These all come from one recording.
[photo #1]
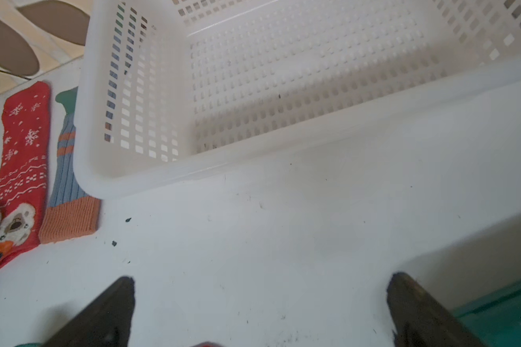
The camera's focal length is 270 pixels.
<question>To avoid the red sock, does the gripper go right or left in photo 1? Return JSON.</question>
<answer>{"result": "right"}</answer>
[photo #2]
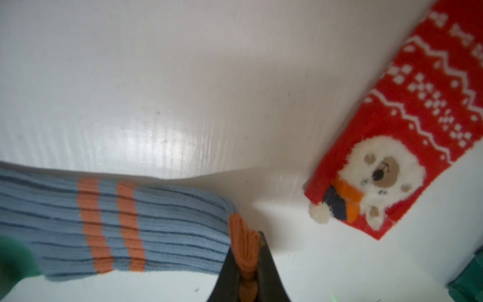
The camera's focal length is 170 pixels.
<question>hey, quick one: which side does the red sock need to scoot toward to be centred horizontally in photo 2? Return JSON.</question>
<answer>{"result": "left"}</answer>
